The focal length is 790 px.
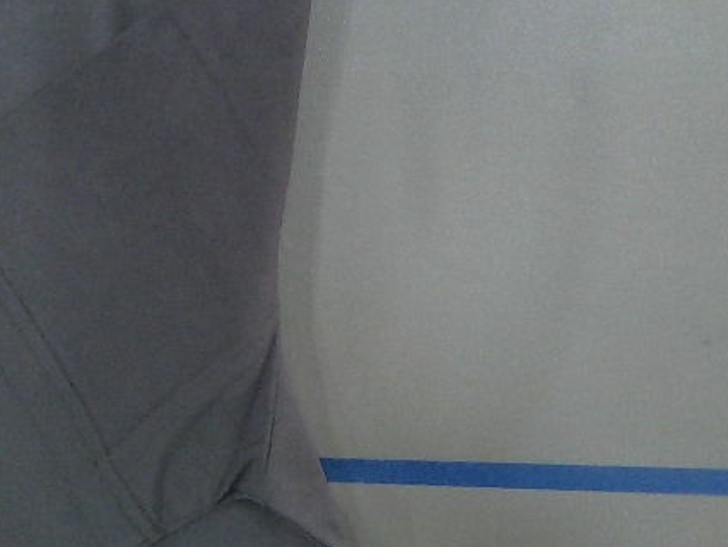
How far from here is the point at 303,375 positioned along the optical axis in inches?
12.28

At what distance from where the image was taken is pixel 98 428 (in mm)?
314

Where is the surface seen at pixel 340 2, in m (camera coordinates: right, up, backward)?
(-0.009, 0.106, -0.303)

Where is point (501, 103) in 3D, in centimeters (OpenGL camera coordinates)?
(5.3, 6.5, -30.0)

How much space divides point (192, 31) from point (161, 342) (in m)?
0.123

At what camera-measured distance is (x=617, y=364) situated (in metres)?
0.302

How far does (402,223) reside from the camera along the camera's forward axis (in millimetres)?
306

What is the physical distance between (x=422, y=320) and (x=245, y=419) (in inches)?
3.12

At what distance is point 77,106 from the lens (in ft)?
1.021

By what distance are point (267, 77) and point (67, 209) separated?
0.096m

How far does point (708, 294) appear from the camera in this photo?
11.75 inches

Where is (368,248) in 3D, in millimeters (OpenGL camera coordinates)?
(2, 10, -307)

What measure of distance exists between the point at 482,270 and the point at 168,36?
15.4 centimetres

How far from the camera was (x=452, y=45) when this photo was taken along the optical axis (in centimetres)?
30.1

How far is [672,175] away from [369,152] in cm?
11.4

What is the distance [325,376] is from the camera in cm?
31.1

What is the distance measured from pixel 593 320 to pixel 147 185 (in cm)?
18.1

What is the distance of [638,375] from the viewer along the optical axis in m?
0.302
